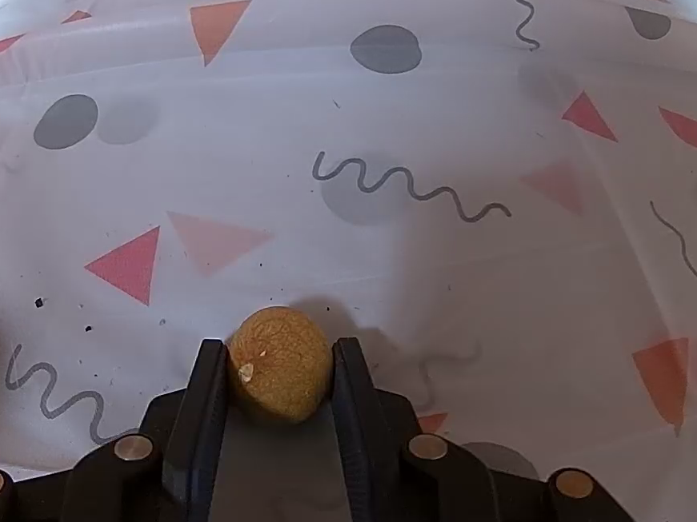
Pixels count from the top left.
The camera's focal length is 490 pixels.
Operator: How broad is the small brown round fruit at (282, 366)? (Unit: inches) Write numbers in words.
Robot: one inch
